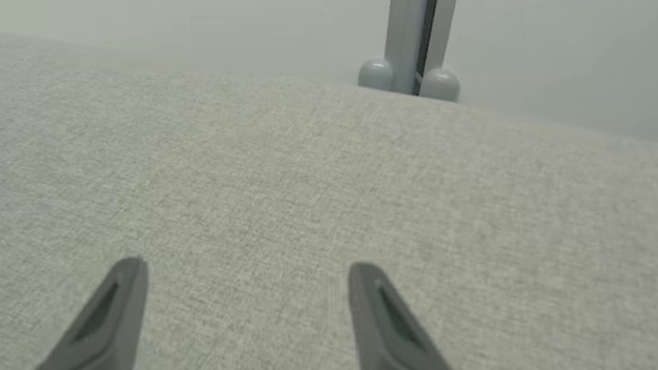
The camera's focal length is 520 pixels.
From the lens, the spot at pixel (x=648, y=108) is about 53.4 centimeters away.
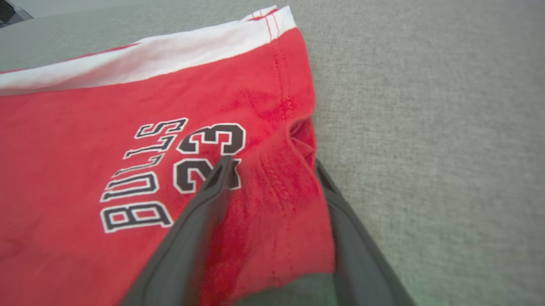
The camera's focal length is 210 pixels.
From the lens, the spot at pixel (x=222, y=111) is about 11.1 centimeters away.
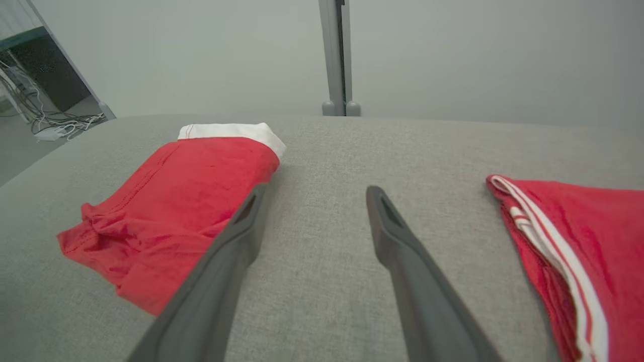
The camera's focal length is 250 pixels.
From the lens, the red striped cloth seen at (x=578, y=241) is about 16.3 centimeters away.
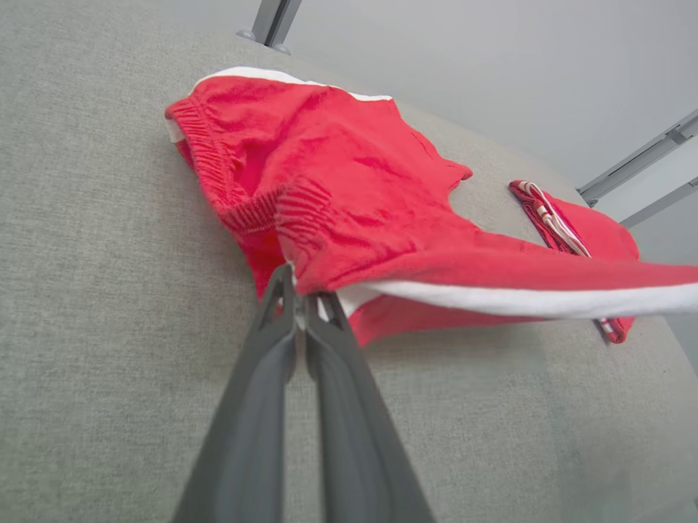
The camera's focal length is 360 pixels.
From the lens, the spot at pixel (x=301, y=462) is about 17.3 centimeters away.
